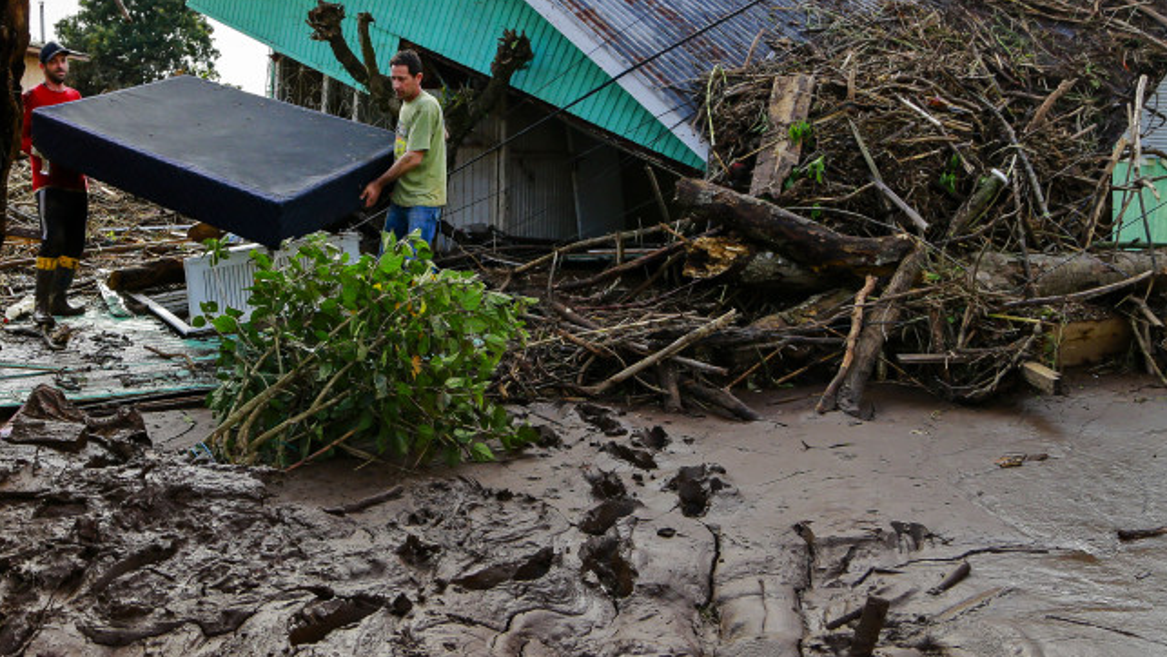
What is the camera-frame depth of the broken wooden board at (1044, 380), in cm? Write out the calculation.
Edges: (1020, 367), (1063, 389)
True size parallel to the image plane ≈ 31.1 cm
Size in pixels = √((1063 - 1020)² + (389 - 367)²) = 48 px
Focal length ≈ 1050 px
Distance from the camera = focal length · true size / size in pixels = 1050 · 31.1 / 48 = 680.3 cm
